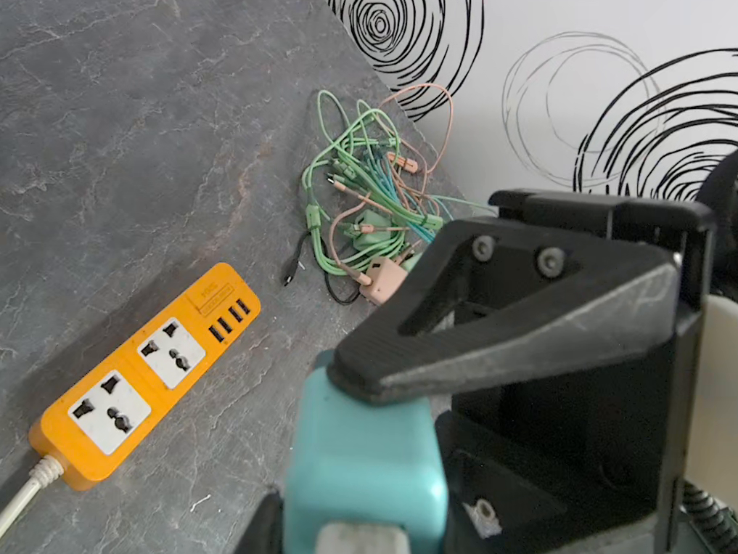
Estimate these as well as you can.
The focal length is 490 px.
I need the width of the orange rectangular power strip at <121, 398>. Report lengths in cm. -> about 4.8 centimeters
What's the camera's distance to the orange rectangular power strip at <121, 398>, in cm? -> about 29.1 centimeters
